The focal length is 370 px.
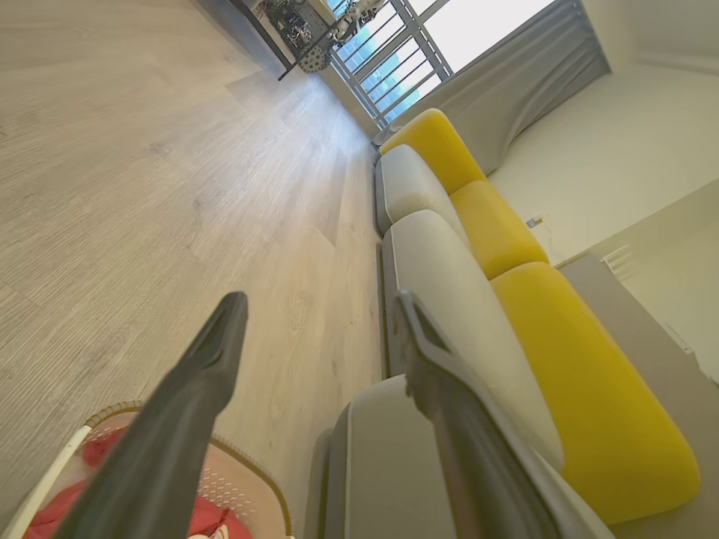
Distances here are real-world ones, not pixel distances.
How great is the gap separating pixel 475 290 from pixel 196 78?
129.1 centimetres

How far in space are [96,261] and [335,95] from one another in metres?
3.285

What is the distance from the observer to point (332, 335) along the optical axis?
1.104 meters

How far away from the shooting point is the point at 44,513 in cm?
31.9

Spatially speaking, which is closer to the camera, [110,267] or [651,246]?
[110,267]

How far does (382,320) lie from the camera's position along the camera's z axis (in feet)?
4.803

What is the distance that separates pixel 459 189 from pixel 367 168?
0.805m

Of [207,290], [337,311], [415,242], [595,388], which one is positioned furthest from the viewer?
[415,242]

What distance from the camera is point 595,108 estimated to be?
10.511 feet

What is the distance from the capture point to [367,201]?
7.407ft

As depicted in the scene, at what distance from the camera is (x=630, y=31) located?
3.189 meters

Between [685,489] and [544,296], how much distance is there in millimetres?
858

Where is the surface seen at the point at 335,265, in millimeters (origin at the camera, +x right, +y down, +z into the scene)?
(-93, -17, 1394)

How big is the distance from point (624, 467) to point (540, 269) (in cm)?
102.7

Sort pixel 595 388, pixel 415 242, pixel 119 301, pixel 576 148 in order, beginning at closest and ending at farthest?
pixel 119 301 → pixel 595 388 → pixel 415 242 → pixel 576 148

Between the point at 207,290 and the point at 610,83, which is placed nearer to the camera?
the point at 207,290

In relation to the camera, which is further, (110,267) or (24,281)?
(110,267)

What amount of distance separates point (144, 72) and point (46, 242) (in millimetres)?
722

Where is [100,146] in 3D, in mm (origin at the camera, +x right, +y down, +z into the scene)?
(-552, -263, 722)

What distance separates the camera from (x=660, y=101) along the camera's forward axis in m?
2.726

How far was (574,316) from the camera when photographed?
64.53 inches

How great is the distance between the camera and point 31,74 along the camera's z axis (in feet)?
2.161

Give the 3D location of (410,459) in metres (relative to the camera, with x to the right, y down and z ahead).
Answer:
(0.081, 0.310, 0.612)
